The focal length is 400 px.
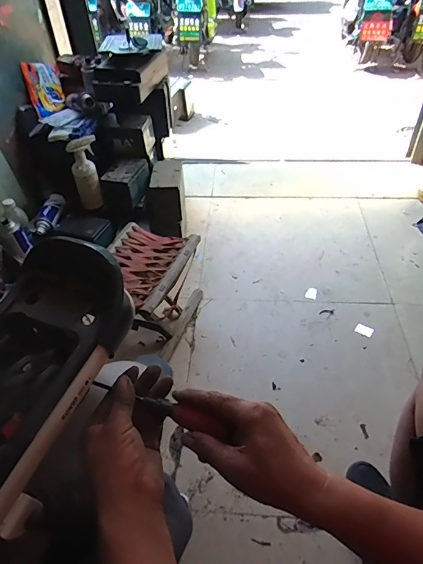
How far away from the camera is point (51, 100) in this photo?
1.244 meters

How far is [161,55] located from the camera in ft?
3.940

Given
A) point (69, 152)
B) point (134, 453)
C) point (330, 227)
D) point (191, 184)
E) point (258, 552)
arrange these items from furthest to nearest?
point (191, 184)
point (330, 227)
point (69, 152)
point (258, 552)
point (134, 453)

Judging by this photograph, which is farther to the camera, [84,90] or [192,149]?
[192,149]

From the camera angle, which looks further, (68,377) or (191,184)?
(191,184)

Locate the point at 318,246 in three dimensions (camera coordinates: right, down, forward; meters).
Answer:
(0.367, -0.123, 1.362)

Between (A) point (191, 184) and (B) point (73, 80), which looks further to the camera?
(A) point (191, 184)

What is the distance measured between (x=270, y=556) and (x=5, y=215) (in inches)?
41.14

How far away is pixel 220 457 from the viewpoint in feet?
1.274

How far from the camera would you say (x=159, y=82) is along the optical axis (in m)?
1.268

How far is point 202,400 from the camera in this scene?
41.4 cm

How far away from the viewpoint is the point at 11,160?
1.164 metres

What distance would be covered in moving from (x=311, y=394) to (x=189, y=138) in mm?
1539

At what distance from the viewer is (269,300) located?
1.211 m

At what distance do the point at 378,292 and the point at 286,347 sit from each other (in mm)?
357

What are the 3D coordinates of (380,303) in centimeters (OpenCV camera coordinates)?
(50.0, 6.4, 117.0)

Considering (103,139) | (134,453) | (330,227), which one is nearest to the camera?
(134,453)

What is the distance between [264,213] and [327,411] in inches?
31.35

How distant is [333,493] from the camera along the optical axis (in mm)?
363

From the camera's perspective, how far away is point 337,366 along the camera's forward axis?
1041 mm

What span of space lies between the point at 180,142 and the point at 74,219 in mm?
987

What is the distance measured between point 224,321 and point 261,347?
145 mm

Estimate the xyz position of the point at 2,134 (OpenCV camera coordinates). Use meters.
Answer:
(-0.588, -0.416, 1.115)
